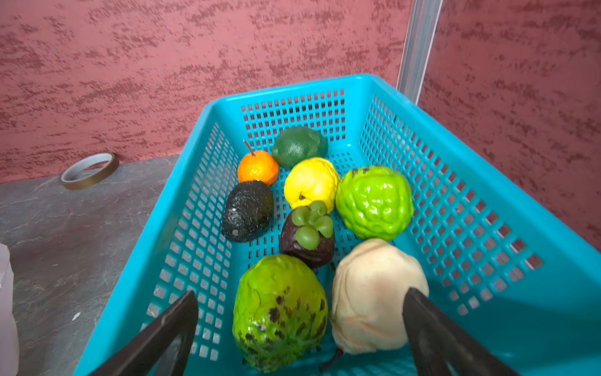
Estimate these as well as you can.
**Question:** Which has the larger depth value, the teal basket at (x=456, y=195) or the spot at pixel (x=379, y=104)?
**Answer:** The farther one is the spot at pixel (x=379, y=104).

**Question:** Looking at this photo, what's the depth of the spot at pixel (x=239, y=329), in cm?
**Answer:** The spot at pixel (x=239, y=329) sits about 14.3 cm away.

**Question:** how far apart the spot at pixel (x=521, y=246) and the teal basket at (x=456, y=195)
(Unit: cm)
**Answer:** roughly 5.1 cm

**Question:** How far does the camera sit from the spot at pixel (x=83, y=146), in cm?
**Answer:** Maybe 43.0 cm.

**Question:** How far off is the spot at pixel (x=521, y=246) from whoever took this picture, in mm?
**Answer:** Somewhere near 136 mm.

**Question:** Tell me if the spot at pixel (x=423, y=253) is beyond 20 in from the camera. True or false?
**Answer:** False

